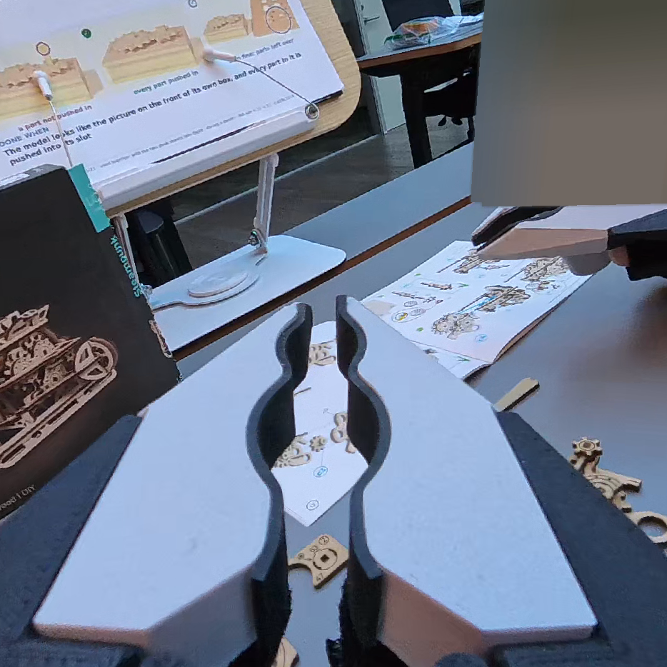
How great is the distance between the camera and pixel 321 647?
21.7 centimetres

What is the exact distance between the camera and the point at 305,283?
0.532 m

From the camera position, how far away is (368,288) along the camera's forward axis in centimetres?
49.6

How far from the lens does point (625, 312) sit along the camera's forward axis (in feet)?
1.191

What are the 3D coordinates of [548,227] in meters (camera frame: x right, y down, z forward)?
(0.110, -0.053, 0.298)

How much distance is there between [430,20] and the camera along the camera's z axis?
2.484 m

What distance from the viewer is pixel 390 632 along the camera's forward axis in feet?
0.233

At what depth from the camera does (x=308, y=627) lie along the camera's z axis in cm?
22.5

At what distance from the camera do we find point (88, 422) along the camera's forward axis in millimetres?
360

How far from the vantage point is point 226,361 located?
0.109 metres
